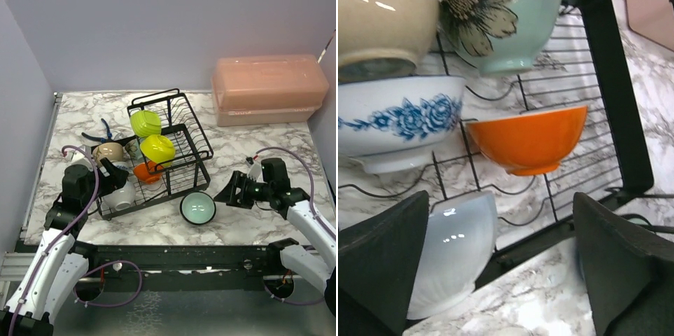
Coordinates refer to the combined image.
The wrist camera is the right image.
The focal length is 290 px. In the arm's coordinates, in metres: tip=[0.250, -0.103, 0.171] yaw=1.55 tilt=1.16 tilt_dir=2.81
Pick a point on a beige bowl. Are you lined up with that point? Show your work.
Beige bowl: at (363, 24)
Spot straight below the gripper: (461, 201)
Offset right in the image ~ -0.066 m
Offset up in the image ~ 0.103 m
Image right, in the arm's axes = (cos(yaw), sin(yaw)) = (cos(1.55), sin(1.55)) = (0.021, 1.000)
Image up, in the arm's axes = (-sin(yaw), cos(yaw)) = (-1.000, 0.021)
Move = offset right * image right + offset up * image up = -0.066 * (0.021, 1.000) + 0.103 * (-1.000, 0.021) = (-0.104, -0.064) m
New position = tip + move = (0.250, -0.103) + (-0.104, -0.064) = (0.146, -0.167) m
Distance to move = sqrt((-0.104)**2 + (-0.064)**2) = 0.122 m
Lined up (within 0.02 m)? 0.122 >= 0.02, so no
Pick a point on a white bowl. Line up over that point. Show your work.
White bowl: at (455, 247)
Spot straight below the gripper: (461, 201)
Offset right in the image ~ -0.001 m
Offset up in the image ~ -0.028 m
Image right, in the arm's axes = (cos(yaw), sin(yaw)) = (cos(1.55), sin(1.55)) = (0.021, 1.000)
Image up, in the arm's axes = (-sin(yaw), cos(yaw)) = (-1.000, 0.021)
Move = offset right * image right + offset up * image up = -0.001 * (0.021, 1.000) + (-0.028) * (-1.000, 0.021) = (0.028, -0.002) m
New position = tip + move = (0.250, -0.103) + (0.028, -0.002) = (0.278, -0.105) m
Distance to move = sqrt(0.028**2 + (-0.002)**2) = 0.028 m
Lined up before the move (within 0.02 m)? 0.028 >= 0.02, so no
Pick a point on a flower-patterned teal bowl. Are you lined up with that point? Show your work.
Flower-patterned teal bowl: at (503, 20)
Spot straight below the gripper: (461, 201)
Offset right in the image ~ 0.033 m
Offset up in the image ~ 0.146 m
Image right, in the arm's axes = (cos(yaw), sin(yaw)) = (cos(1.55), sin(1.55)) = (0.021, 1.000)
Image up, in the arm's axes = (-sin(yaw), cos(yaw)) = (-1.000, 0.021)
Move = offset right * image right + offset up * image up = 0.033 * (0.021, 1.000) + 0.146 * (-1.000, 0.021) = (-0.145, 0.036) m
New position = tip + move = (0.250, -0.103) + (-0.145, 0.036) = (0.105, -0.067) m
Distance to move = sqrt((-0.145)**2 + 0.036**2) = 0.149 m
Lined up (within 0.02 m)? 0.149 >= 0.02, so no
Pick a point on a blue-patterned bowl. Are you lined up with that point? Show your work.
Blue-patterned bowl: at (377, 120)
Spot straight below the gripper: (461, 201)
Offset right in the image ~ -0.054 m
Offset up in the image ~ 0.044 m
Image right, in the arm's axes = (cos(yaw), sin(yaw)) = (cos(1.55), sin(1.55)) = (0.021, 1.000)
Image up, in the arm's axes = (-sin(yaw), cos(yaw)) = (-1.000, 0.021)
Move = offset right * image right + offset up * image up = -0.054 * (0.021, 1.000) + 0.044 * (-1.000, 0.021) = (-0.045, -0.053) m
New position = tip + move = (0.250, -0.103) + (-0.045, -0.053) = (0.205, -0.156) m
Distance to move = sqrt((-0.045)**2 + (-0.053)**2) = 0.070 m
Lined up (within 0.02 m)? 0.070 >= 0.02, so no
